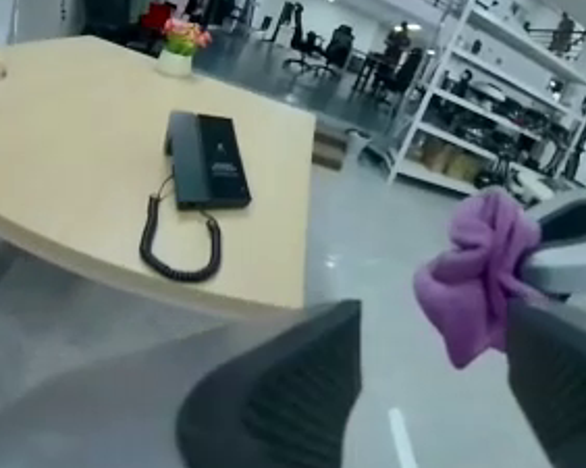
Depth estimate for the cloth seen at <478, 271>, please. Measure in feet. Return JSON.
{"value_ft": 0.5}
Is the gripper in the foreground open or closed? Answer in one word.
Open
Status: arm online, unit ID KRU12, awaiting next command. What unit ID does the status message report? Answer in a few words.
Unit ID KRU12
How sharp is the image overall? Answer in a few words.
Soft and somewhat blurry
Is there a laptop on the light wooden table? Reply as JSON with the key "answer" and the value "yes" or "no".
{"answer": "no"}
